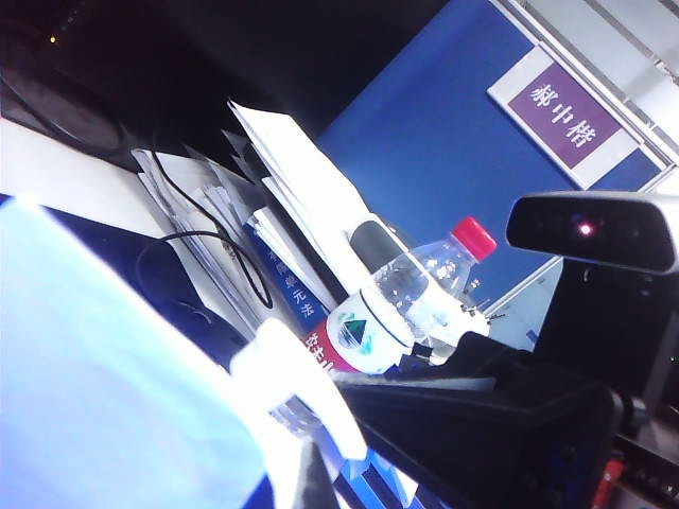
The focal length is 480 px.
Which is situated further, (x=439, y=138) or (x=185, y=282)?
(x=439, y=138)

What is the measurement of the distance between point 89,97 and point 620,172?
607 mm

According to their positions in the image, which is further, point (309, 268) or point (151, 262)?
point (309, 268)

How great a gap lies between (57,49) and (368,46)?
1.139ft

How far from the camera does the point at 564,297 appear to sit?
0.643 ft

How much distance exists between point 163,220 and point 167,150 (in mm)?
127

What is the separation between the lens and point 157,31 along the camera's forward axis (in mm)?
461

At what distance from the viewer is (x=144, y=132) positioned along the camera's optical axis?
54.1 cm

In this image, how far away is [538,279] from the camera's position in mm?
631

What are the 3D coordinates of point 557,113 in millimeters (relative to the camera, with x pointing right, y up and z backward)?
(264, 179, -611)

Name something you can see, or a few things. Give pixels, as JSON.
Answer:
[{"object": "tissue", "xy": [107, 371]}, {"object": "water bottle", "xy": [414, 298]}]

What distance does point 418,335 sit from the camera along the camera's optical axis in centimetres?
37.2

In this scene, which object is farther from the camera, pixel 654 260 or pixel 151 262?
pixel 151 262

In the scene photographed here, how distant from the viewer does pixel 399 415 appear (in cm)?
14.9

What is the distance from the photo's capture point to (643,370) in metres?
0.161

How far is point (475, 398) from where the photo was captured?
0.507 ft

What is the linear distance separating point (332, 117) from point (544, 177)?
29.5 centimetres

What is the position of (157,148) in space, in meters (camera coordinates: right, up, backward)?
(-0.218, 0.122, -0.553)
